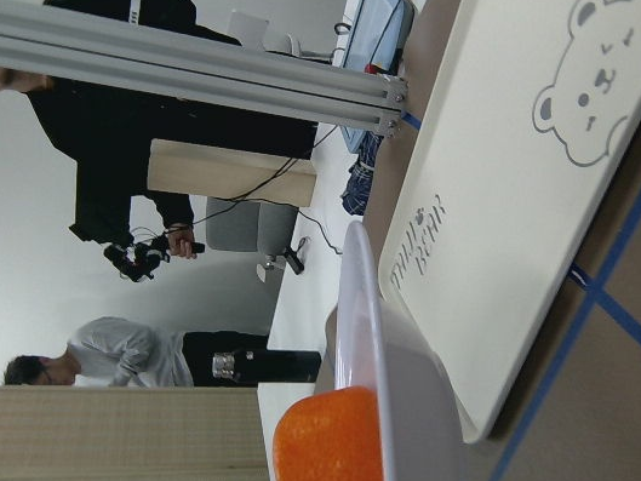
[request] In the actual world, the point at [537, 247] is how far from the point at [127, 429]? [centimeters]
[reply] Best guess: 132.3 centimeters.
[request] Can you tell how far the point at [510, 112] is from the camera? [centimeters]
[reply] I'd estimate 48.0 centimeters.
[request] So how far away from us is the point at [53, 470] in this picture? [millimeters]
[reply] Somewhere near 1335 millimeters.
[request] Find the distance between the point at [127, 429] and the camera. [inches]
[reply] 57.9 inches or so.
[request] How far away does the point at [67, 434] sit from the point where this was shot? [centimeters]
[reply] About 141.8 centimeters.
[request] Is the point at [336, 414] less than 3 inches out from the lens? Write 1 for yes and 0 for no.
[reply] 0
